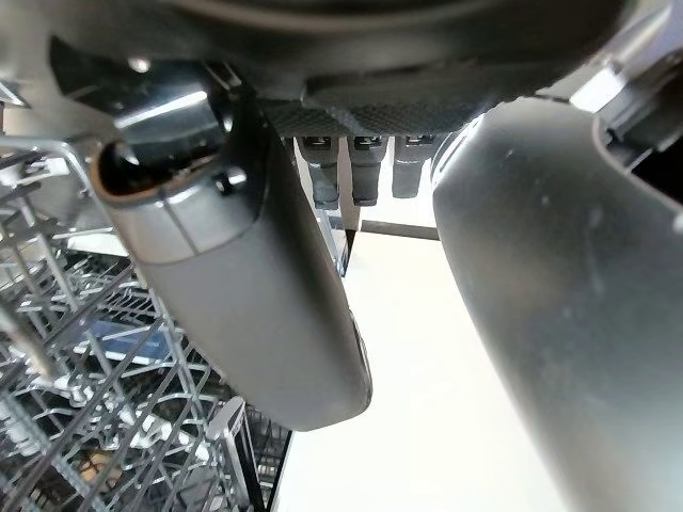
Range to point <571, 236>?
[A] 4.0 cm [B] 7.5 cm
[B]
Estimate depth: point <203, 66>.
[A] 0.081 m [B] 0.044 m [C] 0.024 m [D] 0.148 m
[B]
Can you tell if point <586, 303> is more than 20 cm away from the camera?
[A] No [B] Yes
[A]
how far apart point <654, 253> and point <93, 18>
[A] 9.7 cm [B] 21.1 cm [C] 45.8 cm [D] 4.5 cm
[A]
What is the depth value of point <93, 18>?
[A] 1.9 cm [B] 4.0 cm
[B]
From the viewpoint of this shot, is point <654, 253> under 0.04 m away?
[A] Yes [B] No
[B]
